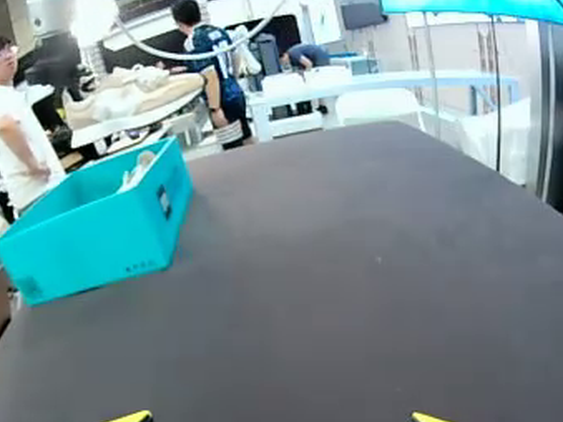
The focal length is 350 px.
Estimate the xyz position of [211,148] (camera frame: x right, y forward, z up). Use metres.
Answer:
(-0.535, 2.683, 0.497)

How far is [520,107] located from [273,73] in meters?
2.436

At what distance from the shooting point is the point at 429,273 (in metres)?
0.392

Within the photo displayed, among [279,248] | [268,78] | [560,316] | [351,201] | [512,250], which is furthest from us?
[268,78]

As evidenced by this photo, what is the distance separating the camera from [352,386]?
27.2cm

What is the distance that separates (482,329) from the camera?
296mm

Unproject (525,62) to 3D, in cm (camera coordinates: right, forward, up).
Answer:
(214.7, 242.4, 148.9)

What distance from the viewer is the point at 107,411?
0.931 ft

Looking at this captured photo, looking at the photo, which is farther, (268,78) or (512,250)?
(268,78)

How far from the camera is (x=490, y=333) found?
28.9cm

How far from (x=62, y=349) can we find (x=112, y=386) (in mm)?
135

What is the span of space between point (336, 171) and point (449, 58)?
13.230ft

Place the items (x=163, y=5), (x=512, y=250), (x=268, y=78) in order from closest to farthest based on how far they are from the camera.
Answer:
1. (x=512, y=250)
2. (x=268, y=78)
3. (x=163, y=5)

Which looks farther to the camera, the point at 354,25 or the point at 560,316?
the point at 354,25

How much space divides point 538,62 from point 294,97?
1.427m

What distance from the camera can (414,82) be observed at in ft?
6.552

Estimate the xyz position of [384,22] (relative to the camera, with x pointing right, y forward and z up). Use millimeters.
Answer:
(1647, 5089, 3220)

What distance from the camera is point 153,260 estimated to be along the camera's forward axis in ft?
1.667

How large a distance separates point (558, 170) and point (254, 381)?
1.996 m

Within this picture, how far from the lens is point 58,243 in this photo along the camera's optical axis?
0.470 meters

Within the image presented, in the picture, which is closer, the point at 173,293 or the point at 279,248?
the point at 173,293

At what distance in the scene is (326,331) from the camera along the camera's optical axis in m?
0.340

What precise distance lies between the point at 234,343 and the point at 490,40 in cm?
397.7
